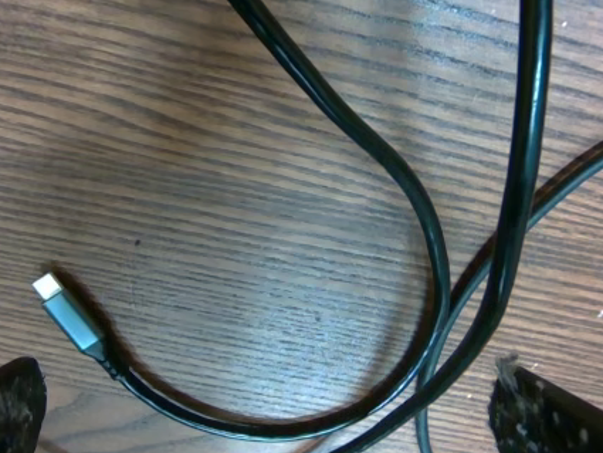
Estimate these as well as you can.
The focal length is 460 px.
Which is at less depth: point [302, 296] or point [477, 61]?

point [477, 61]

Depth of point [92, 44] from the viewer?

4.9in

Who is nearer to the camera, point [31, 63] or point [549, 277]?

point [31, 63]

